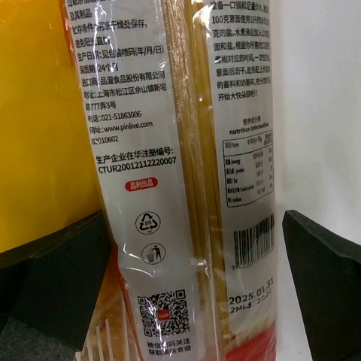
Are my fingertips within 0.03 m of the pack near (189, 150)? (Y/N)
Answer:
N.
